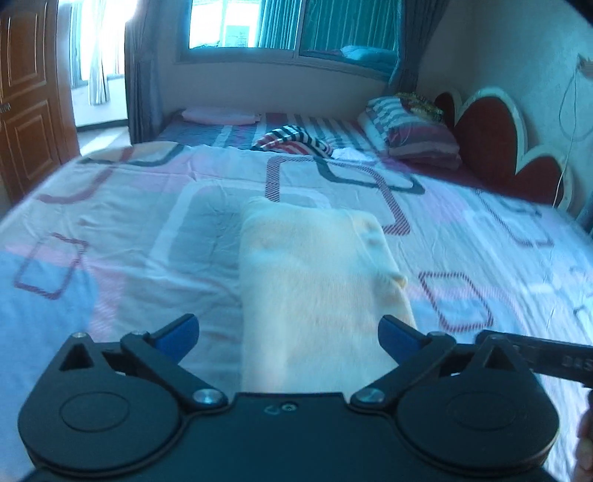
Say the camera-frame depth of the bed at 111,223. The camera is 1.2 ft from the bed at 111,223.
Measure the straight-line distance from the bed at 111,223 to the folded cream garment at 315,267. Roughly 1.0 ft.
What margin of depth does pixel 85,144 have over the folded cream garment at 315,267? About 6.9 ft.
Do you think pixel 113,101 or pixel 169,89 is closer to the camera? Pixel 169,89 sits closer.
